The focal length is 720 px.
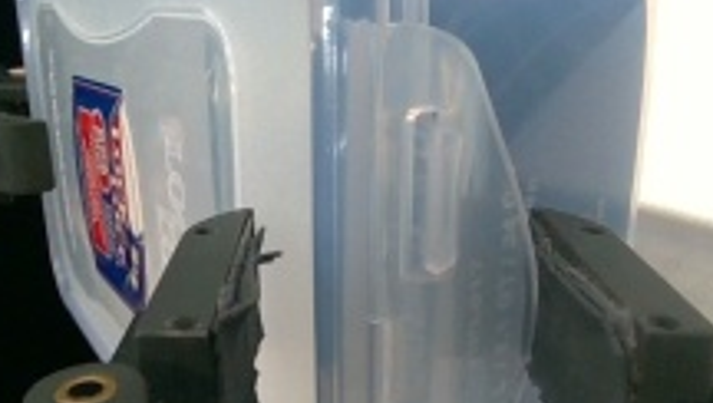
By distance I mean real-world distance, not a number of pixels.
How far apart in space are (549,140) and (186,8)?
0.249 ft

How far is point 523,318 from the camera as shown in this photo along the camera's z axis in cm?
10.2

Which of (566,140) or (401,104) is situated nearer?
(401,104)

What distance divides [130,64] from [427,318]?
0.120m

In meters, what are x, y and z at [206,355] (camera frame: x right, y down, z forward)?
(-0.014, 0.015, 0.068)

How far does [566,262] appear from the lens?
0.090 metres

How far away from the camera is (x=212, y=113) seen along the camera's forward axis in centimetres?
13.3

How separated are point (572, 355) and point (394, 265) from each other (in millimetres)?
24

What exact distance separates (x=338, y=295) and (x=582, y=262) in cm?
3.0

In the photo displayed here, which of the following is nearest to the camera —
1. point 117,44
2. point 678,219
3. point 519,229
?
point 519,229

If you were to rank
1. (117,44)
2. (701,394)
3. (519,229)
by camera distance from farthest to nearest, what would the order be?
(117,44)
(519,229)
(701,394)

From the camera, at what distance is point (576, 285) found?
0.086 meters

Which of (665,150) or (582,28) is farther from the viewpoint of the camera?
(665,150)

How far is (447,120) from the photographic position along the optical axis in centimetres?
8.8

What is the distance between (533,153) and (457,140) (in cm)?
2.0

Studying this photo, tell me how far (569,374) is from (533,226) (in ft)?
0.070

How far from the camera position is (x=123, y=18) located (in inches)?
7.04

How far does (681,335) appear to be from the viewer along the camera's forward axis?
7.1cm

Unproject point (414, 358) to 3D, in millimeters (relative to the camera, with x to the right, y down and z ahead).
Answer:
(7, 20, 92)

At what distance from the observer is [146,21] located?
0.166m

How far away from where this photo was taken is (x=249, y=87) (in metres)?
0.110

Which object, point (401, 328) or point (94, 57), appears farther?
point (94, 57)

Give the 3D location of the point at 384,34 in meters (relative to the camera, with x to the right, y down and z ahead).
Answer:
(0.003, -0.019, 0.083)
